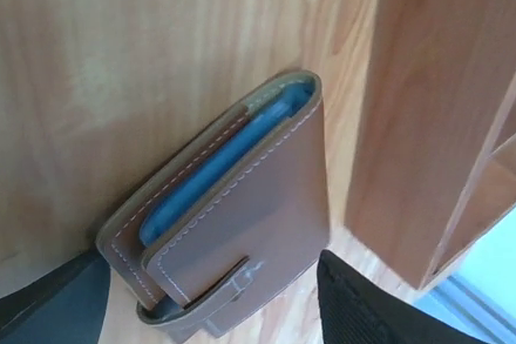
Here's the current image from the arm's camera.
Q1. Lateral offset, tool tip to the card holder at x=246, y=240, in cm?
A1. Close to 1.2 cm to the right.

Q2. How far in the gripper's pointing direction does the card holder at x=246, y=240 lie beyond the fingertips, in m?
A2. Estimated 0.006 m.

